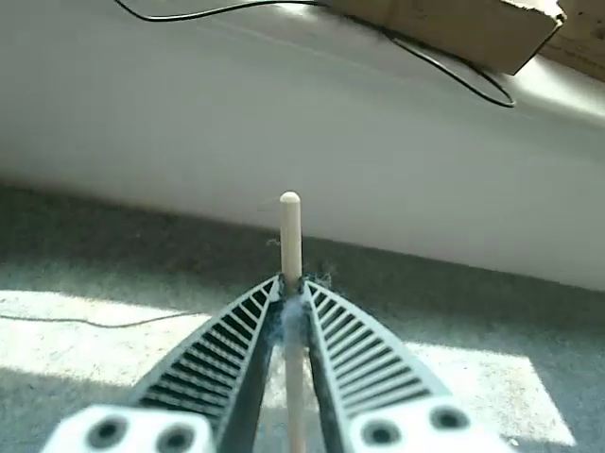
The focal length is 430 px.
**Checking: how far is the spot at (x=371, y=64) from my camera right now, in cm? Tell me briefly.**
34.6 cm.

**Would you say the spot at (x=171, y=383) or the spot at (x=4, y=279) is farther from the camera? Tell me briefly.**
It would be the spot at (x=4, y=279).

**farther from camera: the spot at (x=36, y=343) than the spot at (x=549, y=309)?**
No

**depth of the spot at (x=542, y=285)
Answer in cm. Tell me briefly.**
Estimated at 65.6 cm.

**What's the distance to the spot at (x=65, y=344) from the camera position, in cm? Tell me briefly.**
38.4 cm or so.

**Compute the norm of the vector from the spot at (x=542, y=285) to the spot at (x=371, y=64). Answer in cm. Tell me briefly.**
I get 49.1 cm.

